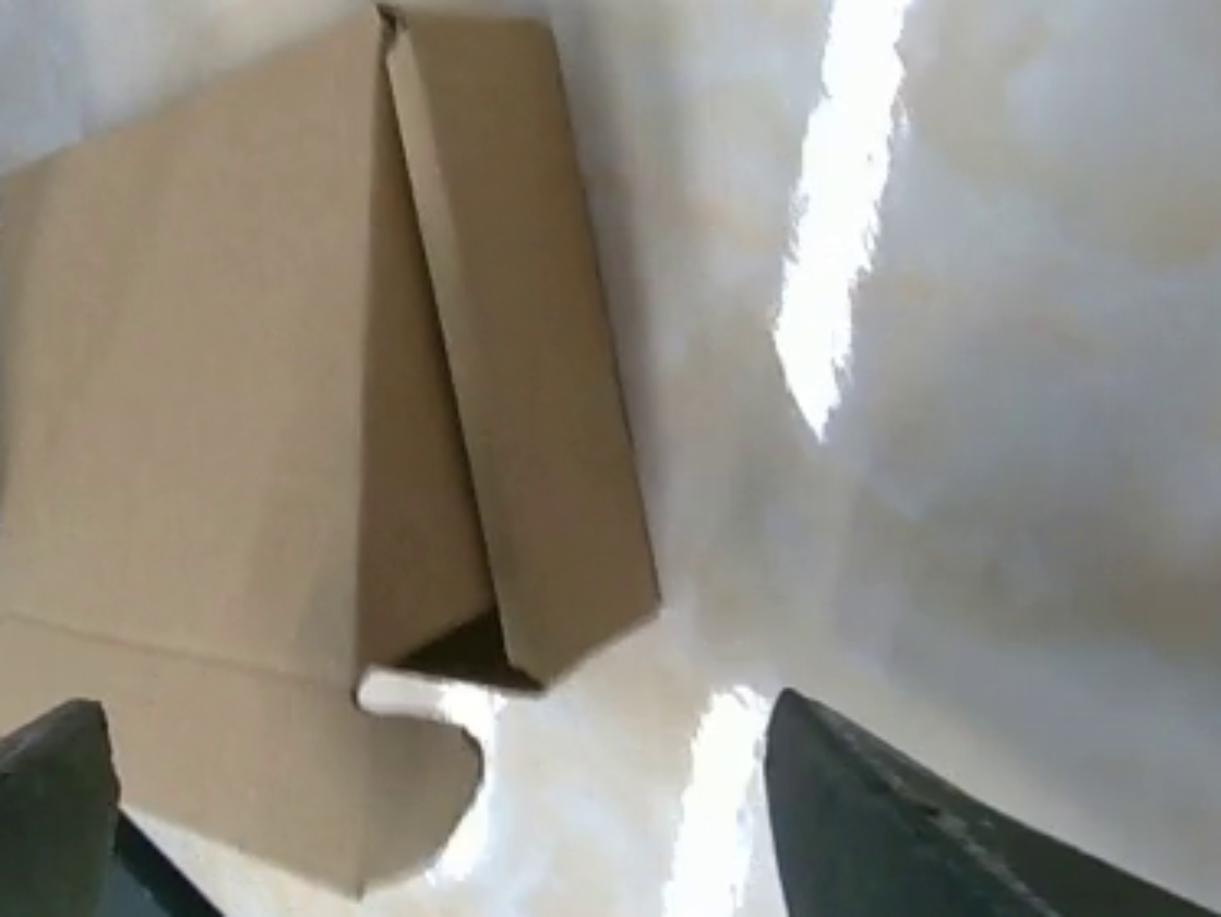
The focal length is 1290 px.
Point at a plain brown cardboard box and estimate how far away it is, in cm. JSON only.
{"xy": [312, 424], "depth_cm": 16.6}
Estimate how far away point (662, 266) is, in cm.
16.5
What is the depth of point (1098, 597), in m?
0.136
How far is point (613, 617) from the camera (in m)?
0.175
